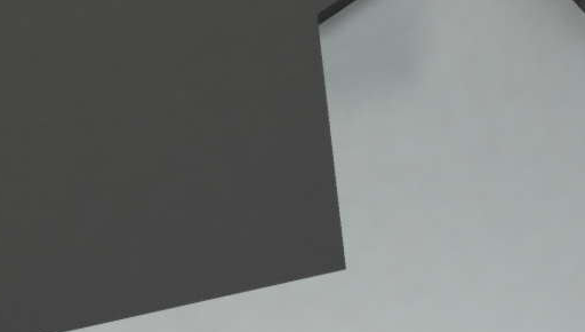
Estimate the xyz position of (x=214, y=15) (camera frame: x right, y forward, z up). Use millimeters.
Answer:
(-22, 315, 43)

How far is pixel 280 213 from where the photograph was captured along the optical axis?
1.249ft

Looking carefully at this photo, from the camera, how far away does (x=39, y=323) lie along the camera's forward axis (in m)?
0.399

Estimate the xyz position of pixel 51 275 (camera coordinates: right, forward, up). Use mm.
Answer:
(-82, 381, -38)

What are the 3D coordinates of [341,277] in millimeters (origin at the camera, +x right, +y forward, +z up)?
(24, 542, -55)

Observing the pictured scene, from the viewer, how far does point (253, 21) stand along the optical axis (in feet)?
1.045

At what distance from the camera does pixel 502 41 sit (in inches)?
25.48

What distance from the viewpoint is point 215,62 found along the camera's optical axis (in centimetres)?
32.7

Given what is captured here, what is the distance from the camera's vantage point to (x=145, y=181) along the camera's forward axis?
1.172 feet

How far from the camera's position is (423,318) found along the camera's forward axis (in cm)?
52.0

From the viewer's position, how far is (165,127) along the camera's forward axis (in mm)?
342

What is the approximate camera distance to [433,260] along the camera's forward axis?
54.3 cm
